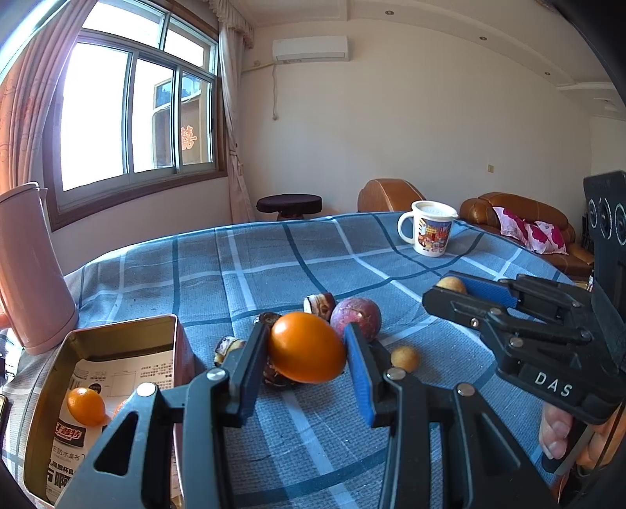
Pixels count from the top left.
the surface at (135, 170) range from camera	1.1 m
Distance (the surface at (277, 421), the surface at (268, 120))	2.7 m
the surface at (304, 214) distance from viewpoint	2.3 m
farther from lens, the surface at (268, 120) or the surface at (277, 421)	the surface at (268, 120)
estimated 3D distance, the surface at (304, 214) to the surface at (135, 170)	1.6 m
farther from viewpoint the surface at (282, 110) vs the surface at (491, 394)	the surface at (282, 110)
